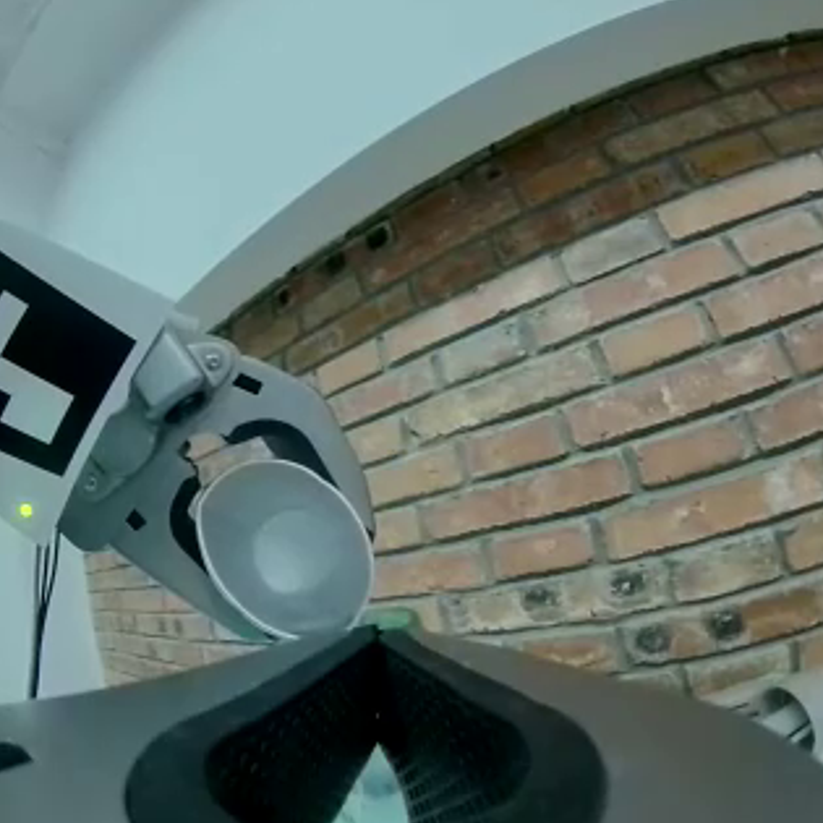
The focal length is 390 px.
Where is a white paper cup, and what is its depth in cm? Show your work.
Location: (288, 552)
Opposite edges: (233, 604), (342, 495)
Size in the image = sqrt((342 - 233)^2 + (604 - 495)^2) = 154 px
Real size ≈ 6.5 cm
Depth = focal length * real size / size in the image = 390 * 6.5 / 154 = 16.5 cm
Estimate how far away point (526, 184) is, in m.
0.428
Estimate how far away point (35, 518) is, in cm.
10.3
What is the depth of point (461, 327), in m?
0.463
